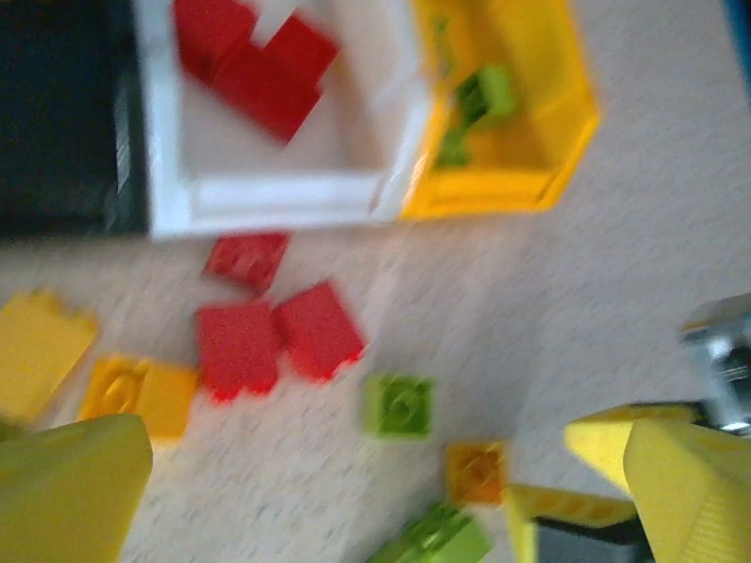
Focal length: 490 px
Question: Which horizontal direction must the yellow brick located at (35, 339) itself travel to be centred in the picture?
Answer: right

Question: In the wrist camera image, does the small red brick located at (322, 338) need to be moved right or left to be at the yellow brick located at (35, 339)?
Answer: left

